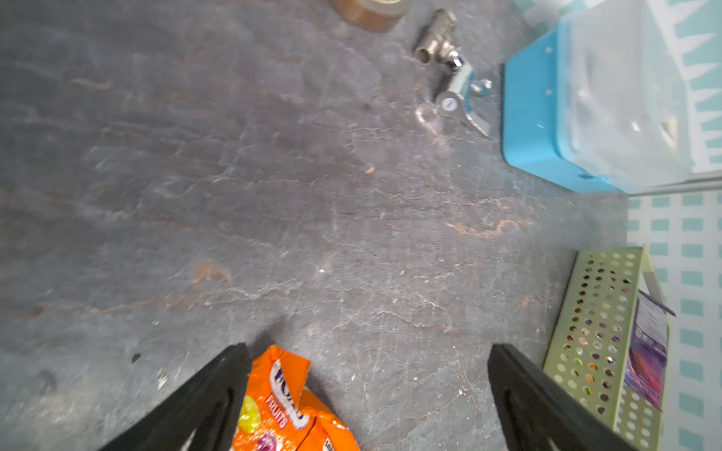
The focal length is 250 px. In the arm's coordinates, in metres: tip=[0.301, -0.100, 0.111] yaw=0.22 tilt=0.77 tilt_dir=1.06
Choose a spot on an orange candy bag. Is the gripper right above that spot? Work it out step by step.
Orange candy bag: at (287, 420)
Spot straight below the gripper: (287, 304)
Gap right in the picture ≈ -0.006 m
Gap up in the picture ≈ -0.062 m
Picture right, in the arm's axes = (cos(yaw), sin(yaw)) = (cos(0.22), sin(0.22)) = (0.976, 0.218)
Picture up, in the arm's axes = (-sin(yaw), cos(yaw)) = (-0.218, 0.976)
Move = gap right · picture right + gap up · picture up = -0.006 · (0.976, 0.218) + (-0.062) · (-0.218, 0.976) = (0.008, -0.062) m
Goal = tip + move = (0.301, -0.100) + (0.008, -0.062) = (0.309, -0.162) m
Length of the move = √(0.008² + (-0.062)²) = 0.063 m
Lined up (within 0.02 m)? 0.063 ≥ 0.02, so no
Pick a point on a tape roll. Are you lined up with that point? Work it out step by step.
Tape roll: at (377, 16)
Spot straight below the gripper: (287, 304)
Gap right in the picture ≈ 0.064 m
Gap up in the picture ≈ 0.218 m
Picture right, in the arm's axes = (cos(yaw), sin(yaw)) = (cos(0.22), sin(0.22)) = (0.976, 0.218)
Picture up, in the arm's axes = (-sin(yaw), cos(yaw)) = (-0.218, 0.976)
Move = gap right · picture right + gap up · picture up = 0.064 · (0.976, 0.218) + 0.218 · (-0.218, 0.976) = (0.015, 0.227) m
Goal = tip + move = (0.301, -0.100) + (0.015, 0.227) = (0.316, 0.127) m
Length of the move = √(0.015² + 0.227²) = 0.227 m
Lined up (within 0.02 m)? 0.227 ≥ 0.02, so no
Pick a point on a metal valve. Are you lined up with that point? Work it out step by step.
Metal valve: at (437, 47)
Spot straight below the gripper: (287, 304)
Gap right in the picture ≈ 0.135 m
Gap up in the picture ≈ 0.219 m
Picture right, in the arm's axes = (cos(yaw), sin(yaw)) = (cos(0.22), sin(0.22)) = (0.976, 0.218)
Picture up, in the arm's axes = (-sin(yaw), cos(yaw)) = (-0.218, 0.976)
Move = gap right · picture right + gap up · picture up = 0.135 · (0.976, 0.218) + 0.219 · (-0.218, 0.976) = (0.084, 0.243) m
Goal = tip + move = (0.301, -0.100) + (0.084, 0.243) = (0.385, 0.143) m
Length of the move = √(0.084² + 0.243²) = 0.257 m
Lined up (within 0.02 m)? 0.257 ≥ 0.02, so no
